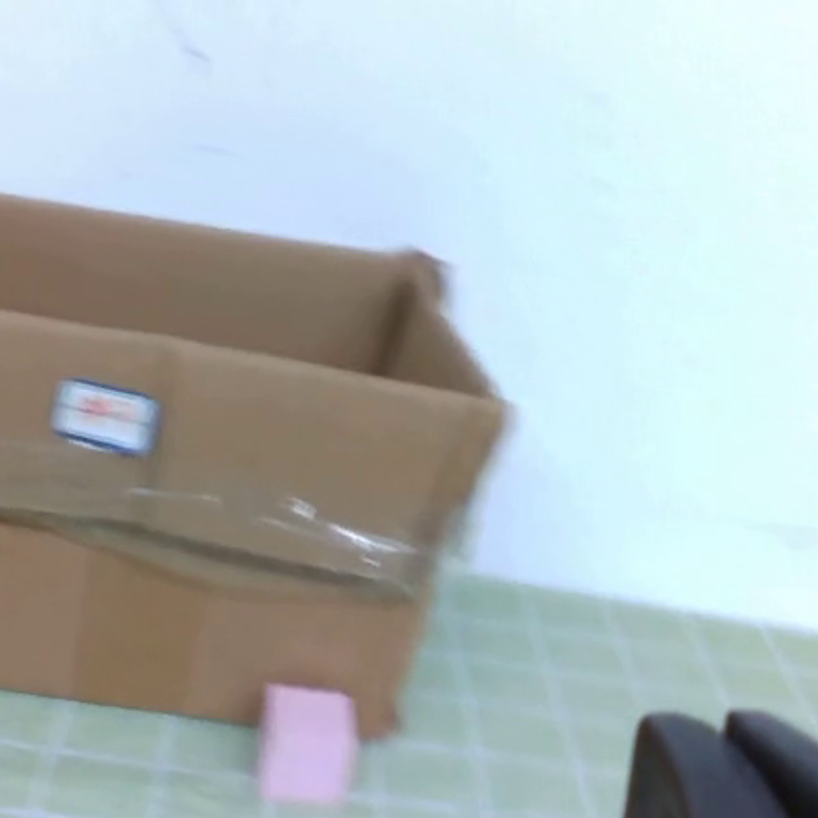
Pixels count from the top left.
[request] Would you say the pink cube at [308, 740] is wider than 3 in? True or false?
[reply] false
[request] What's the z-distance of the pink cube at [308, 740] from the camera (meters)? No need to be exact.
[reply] 0.51 m
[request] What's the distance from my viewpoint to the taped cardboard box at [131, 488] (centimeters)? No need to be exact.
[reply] 48 cm
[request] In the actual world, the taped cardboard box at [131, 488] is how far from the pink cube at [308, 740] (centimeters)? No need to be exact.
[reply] 13 cm
